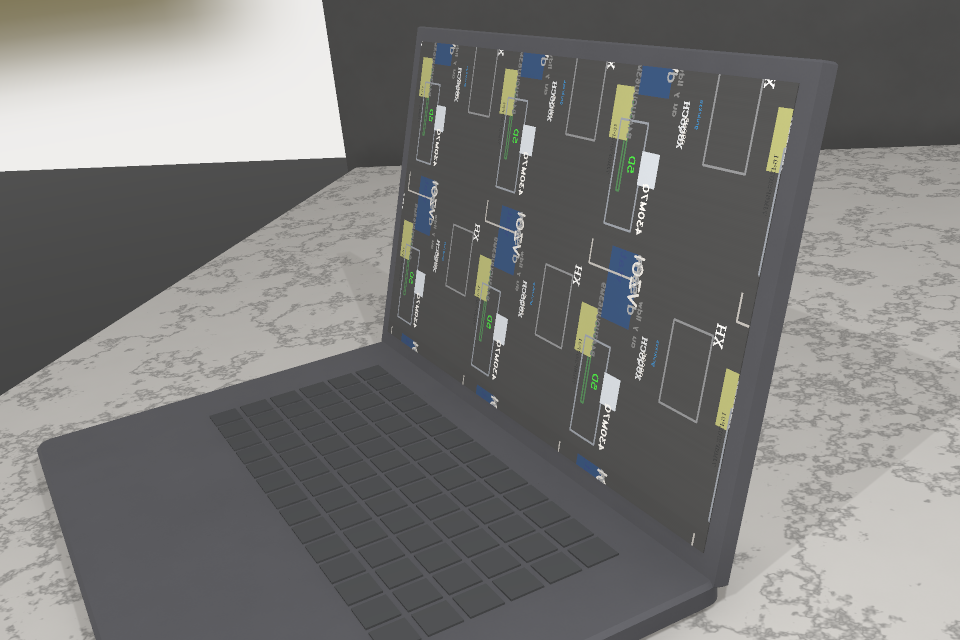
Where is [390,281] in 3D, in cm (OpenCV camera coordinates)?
(-6.0, -2.6, 69.4)

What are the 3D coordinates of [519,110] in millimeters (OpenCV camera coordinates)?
(21, -112, 550)

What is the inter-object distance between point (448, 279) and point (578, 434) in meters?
0.157

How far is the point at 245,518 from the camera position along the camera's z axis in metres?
0.507

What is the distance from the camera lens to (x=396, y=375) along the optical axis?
2.130 ft

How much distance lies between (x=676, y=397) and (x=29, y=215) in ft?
15.268

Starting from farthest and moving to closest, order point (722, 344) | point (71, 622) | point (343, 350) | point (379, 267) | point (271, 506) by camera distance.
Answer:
point (379, 267), point (343, 350), point (271, 506), point (71, 622), point (722, 344)

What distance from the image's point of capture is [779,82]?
15.33 inches

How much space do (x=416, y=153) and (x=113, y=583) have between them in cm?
32.1

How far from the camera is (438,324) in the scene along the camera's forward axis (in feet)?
2.074

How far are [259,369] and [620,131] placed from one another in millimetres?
344

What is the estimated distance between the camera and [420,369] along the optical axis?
2.146ft

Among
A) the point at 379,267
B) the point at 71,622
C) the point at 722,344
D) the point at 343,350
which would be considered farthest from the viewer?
the point at 379,267

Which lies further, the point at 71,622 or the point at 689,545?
the point at 71,622

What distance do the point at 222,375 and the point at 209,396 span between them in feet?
0.203

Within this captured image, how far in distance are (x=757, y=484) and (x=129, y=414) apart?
0.395 m

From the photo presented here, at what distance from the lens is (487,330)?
1.904 feet

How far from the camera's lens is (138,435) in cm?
60.7

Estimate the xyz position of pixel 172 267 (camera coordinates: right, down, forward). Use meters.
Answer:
(-1.069, -0.183, 3.594)

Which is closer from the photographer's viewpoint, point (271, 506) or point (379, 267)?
point (271, 506)

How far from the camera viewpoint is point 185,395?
684mm

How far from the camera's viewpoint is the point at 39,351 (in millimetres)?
2950
